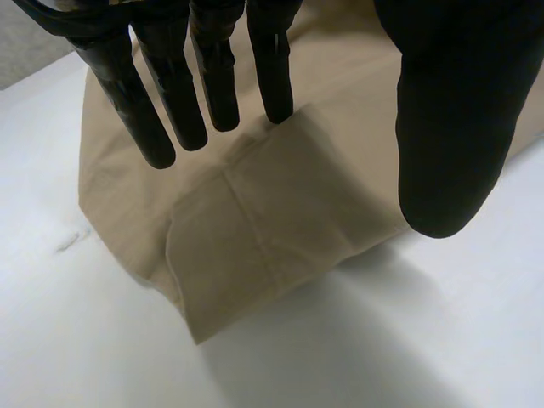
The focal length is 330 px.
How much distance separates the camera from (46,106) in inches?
20.50

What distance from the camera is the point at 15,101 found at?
0.563 m

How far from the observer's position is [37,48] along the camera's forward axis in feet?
2.010

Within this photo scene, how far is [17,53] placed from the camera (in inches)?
23.68

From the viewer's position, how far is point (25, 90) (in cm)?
58.0

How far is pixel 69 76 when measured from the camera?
1.860 feet

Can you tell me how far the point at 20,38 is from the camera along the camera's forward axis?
0.594 meters

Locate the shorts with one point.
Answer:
[280, 203]
